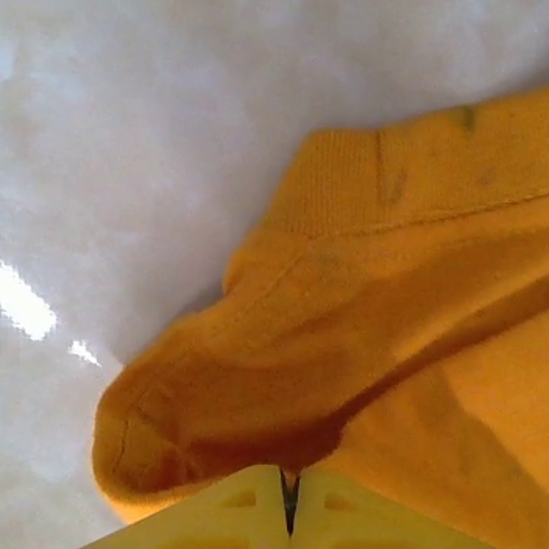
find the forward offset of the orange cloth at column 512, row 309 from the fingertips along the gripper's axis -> 4.8 cm
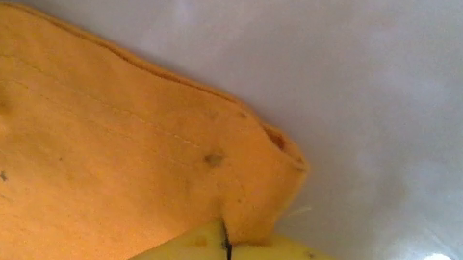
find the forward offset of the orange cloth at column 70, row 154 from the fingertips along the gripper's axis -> 2.1 cm
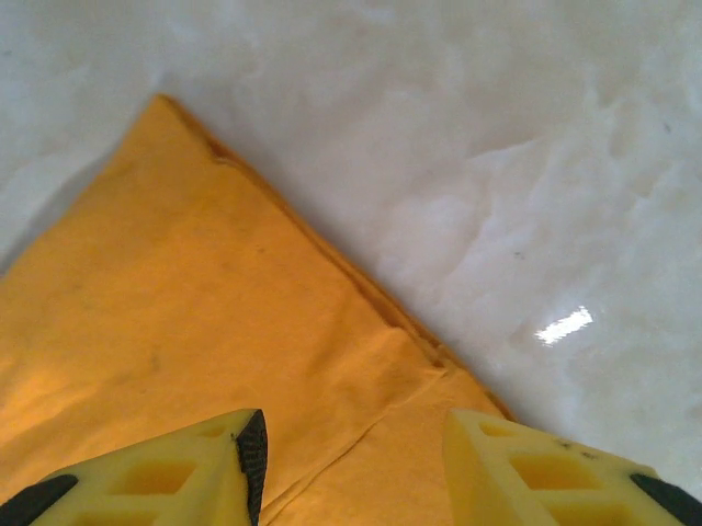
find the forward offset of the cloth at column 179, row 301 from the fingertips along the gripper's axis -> 7.2 cm
